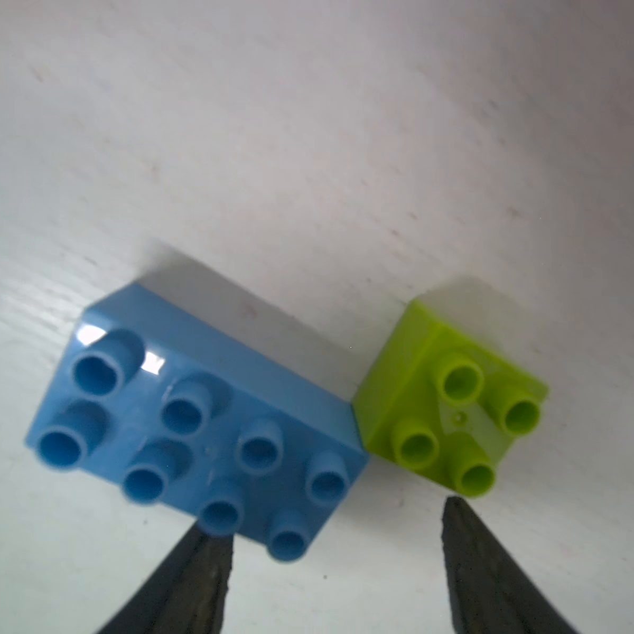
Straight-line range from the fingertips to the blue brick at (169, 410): 5.3cm.
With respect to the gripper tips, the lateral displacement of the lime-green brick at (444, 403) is 2.6cm right.
